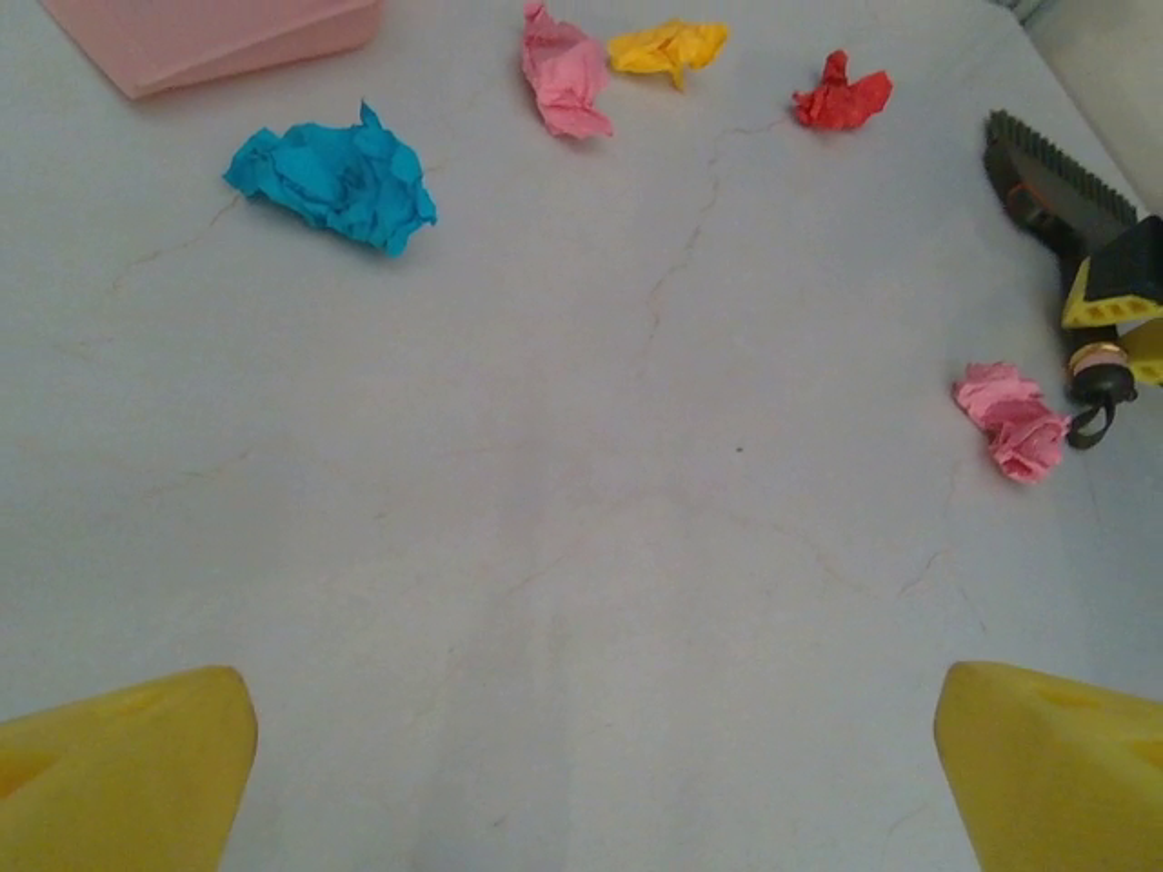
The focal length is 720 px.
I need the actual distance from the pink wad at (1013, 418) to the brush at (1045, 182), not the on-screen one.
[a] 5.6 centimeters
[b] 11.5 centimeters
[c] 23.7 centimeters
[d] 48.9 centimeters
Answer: c
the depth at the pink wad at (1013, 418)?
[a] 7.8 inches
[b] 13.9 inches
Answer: b
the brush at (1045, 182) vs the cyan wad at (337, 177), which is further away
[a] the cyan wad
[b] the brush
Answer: b
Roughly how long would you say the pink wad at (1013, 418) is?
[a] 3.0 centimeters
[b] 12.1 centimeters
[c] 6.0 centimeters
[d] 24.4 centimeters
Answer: c
